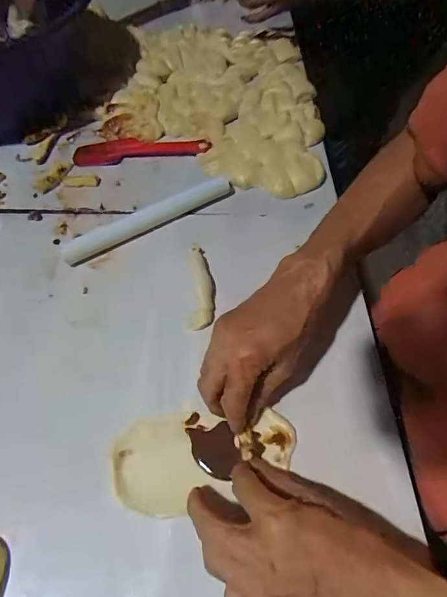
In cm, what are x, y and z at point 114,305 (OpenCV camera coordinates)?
(-12.1, 0.7, 42.6)

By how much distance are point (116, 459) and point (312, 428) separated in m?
0.220

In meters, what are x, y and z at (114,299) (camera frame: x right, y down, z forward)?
(-0.122, 0.001, 0.432)

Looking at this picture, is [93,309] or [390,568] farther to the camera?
[93,309]

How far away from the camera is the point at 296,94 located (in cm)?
66.3

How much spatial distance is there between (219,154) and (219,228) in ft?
0.430

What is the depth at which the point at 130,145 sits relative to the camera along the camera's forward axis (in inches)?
22.52

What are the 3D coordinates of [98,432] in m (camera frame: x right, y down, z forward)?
(-0.141, 0.151, 0.436)

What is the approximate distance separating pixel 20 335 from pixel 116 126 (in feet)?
1.182

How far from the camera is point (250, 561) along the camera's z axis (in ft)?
0.823

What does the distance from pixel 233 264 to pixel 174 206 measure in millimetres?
108

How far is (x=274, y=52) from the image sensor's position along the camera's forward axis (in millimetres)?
767

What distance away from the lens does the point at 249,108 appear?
2.061 ft

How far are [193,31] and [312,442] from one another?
33.04 inches

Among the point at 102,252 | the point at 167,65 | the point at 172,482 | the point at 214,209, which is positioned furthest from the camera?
the point at 167,65

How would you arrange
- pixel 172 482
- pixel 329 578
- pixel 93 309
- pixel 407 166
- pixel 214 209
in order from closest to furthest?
pixel 329 578 → pixel 172 482 → pixel 407 166 → pixel 93 309 → pixel 214 209

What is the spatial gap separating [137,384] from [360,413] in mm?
249

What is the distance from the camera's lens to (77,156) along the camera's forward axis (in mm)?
580

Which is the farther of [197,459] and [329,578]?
[197,459]

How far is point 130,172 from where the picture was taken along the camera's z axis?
560mm

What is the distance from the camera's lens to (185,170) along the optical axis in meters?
0.555

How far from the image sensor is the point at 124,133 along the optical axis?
1.945 ft

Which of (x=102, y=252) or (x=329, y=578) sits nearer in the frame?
(x=329, y=578)
